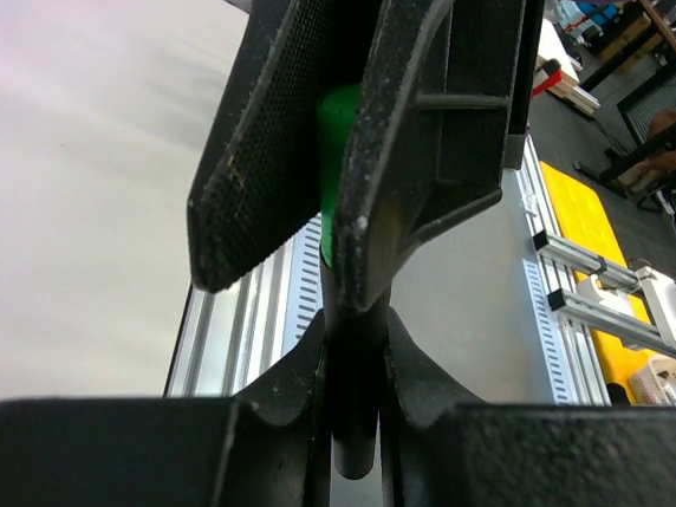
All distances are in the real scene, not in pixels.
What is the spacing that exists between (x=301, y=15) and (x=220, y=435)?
0.069 m

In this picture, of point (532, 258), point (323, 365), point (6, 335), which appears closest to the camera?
point (323, 365)

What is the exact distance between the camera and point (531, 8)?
0.121 metres

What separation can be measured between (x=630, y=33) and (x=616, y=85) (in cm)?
53.5

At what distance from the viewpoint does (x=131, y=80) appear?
0.510 metres

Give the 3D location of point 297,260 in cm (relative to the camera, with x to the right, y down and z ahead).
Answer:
(-4.3, 0.8, 49.3)

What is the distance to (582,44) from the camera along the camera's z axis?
397.7 cm

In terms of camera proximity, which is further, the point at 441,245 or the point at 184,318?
the point at 441,245

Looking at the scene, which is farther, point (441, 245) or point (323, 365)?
point (441, 245)

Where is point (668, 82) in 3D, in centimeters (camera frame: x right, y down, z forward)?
(282.5, -146.8, 380.1)

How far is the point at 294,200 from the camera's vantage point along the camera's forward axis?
8.3cm

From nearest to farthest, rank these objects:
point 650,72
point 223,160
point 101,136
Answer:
point 223,160
point 101,136
point 650,72

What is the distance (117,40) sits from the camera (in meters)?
0.529

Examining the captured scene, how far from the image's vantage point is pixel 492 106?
0.108 meters

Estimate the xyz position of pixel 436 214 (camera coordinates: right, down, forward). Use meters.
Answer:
(0.021, -0.008, 0.096)

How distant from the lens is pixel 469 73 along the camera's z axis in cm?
11.0

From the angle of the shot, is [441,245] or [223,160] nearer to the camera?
[223,160]

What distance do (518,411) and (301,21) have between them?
2.80 inches

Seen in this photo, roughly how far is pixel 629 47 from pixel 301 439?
15.304ft

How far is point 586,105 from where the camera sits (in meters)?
1.239

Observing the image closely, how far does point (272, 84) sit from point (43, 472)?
2.26 inches

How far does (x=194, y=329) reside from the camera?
1.322ft

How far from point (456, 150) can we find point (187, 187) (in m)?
0.407
